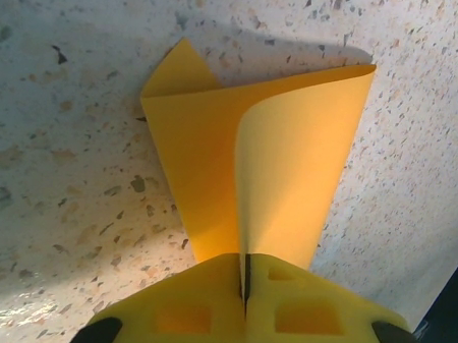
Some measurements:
Query: The sheet at pixel 260,160: nearer than 5 centimetres to the end effector's fingertips? Write 1 for yes and 0 for no.
Result: 1
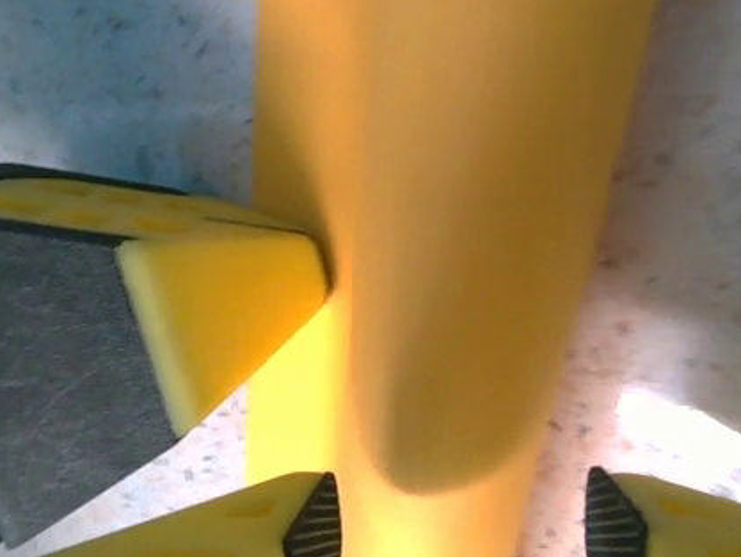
Query: The paper at pixel 470,153: nearer than 3.4 centimetres to the end effector's fingertips? Write 1 for yes and 0 for no.
Result: 0
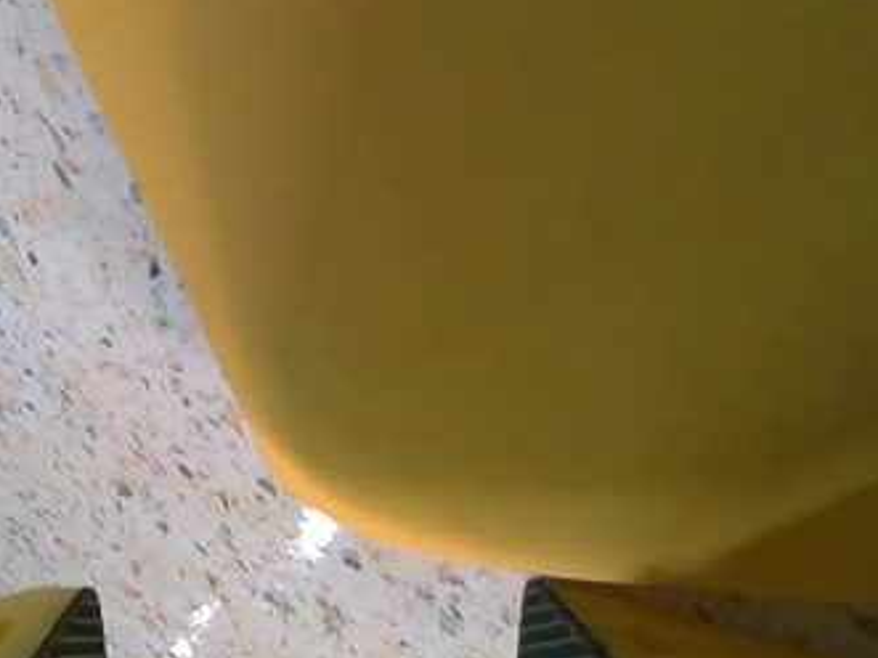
Query: The paper at pixel 587,57: nearer than 7.7 centimetres to the end effector's fingertips? Write 1 for yes and 0 for no.
Result: 1
